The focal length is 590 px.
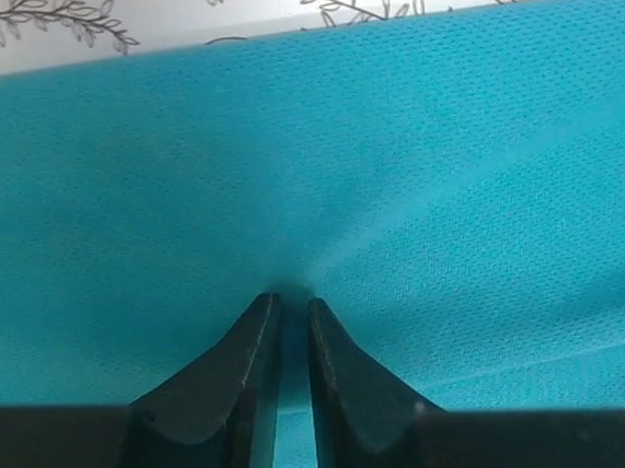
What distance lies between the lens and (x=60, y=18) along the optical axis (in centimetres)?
12.0

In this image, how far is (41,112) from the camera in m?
0.124

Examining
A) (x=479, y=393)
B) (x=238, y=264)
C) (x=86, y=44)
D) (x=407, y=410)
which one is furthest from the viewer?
(x=479, y=393)

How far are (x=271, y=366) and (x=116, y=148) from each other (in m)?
0.059

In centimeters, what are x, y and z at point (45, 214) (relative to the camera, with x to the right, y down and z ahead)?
(-6.1, -0.4, 13.2)

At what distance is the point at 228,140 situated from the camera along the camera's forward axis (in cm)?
13.2

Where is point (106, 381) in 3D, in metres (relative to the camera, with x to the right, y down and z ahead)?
(-0.053, 0.038, 0.149)

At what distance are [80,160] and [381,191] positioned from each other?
6.9cm

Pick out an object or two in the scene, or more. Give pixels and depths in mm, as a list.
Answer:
- teal t-shirt (458, 143): 139 mm

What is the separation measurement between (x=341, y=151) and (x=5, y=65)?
0.075m

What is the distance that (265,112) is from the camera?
0.131m

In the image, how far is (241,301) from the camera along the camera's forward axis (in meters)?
0.148

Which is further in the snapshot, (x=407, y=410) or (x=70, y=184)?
(x=70, y=184)

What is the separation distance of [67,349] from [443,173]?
102mm

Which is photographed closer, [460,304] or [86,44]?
[86,44]

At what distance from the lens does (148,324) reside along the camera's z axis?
0.146 meters

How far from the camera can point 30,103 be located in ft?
0.405

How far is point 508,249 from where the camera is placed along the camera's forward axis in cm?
15.1
